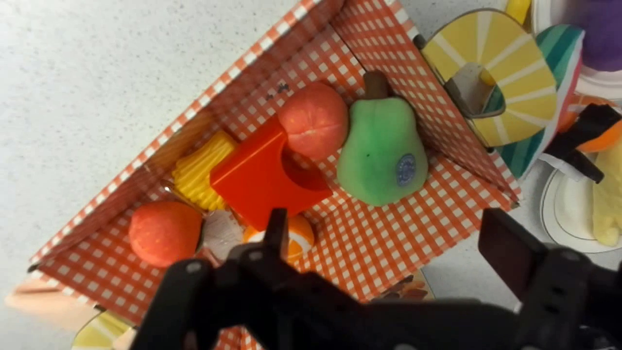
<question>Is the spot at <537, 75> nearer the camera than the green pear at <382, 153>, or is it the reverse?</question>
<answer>spot at <537, 75></answer>
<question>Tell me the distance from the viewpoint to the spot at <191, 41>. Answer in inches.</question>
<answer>10.2</answer>
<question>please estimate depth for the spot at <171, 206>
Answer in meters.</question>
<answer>0.268</answer>
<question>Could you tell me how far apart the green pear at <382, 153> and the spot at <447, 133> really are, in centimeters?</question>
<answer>4.4</answer>
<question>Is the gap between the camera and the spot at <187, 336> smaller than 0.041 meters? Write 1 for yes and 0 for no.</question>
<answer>0</answer>
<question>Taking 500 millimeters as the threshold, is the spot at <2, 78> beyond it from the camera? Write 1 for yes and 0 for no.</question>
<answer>0</answer>
